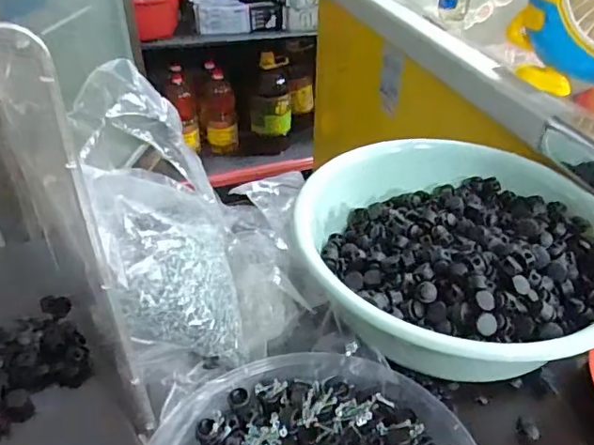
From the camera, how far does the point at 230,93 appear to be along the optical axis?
196.2cm

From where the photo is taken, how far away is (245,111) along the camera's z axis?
1.98m

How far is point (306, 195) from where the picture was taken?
50.3 centimetres

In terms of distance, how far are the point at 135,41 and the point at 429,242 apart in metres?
1.15

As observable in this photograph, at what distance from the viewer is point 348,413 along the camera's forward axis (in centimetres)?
40.7

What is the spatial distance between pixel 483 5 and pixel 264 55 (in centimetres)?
82.2

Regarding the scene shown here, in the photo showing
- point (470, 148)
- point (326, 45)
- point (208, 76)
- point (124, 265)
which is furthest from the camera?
point (208, 76)

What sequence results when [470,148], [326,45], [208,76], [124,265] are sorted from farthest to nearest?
[208,76] → [326,45] → [470,148] → [124,265]

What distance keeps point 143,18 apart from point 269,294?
1.43 metres

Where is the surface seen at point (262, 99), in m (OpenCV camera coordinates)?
(-0.123, -0.447, 1.965)

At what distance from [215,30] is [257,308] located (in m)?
1.44

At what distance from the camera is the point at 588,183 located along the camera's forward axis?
51.3 centimetres

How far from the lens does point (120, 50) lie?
4.490 ft

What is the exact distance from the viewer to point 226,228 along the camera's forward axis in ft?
1.83

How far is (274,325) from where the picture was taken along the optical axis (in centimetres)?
47.5

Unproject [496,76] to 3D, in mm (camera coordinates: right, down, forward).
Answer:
(247, -181, 645)

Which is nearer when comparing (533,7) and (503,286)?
(503,286)

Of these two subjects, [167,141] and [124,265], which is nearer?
[124,265]

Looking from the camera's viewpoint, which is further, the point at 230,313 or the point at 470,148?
the point at 470,148

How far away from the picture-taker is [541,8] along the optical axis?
0.63m

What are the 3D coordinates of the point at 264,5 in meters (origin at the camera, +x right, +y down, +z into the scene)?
(-0.104, -0.709, 1.761)

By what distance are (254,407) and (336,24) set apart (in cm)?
103.1

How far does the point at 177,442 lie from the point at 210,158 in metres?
1.75
